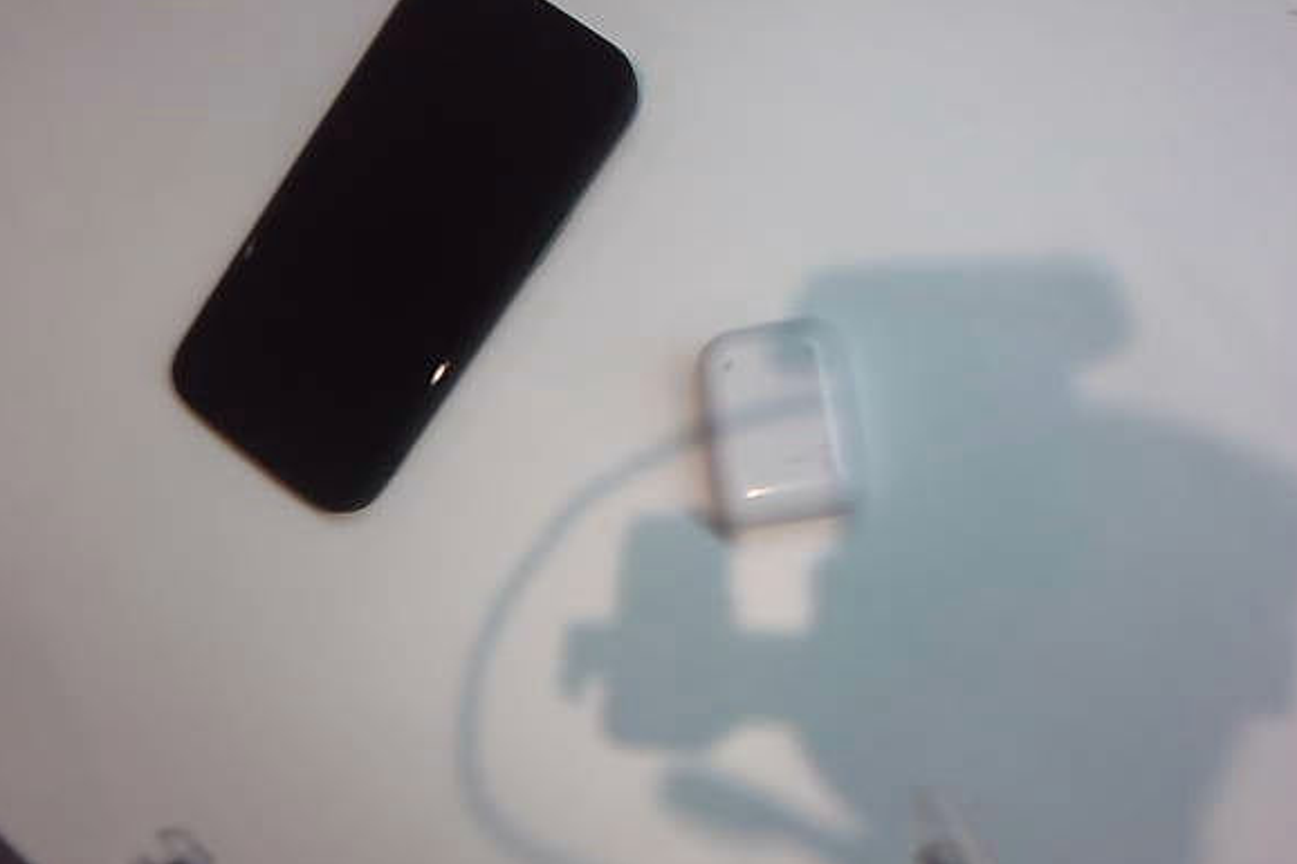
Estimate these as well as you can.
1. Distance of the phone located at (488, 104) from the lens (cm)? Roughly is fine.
Estimated at 31 centimetres.
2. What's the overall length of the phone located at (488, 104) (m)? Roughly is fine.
It comes to about 0.16 metres.
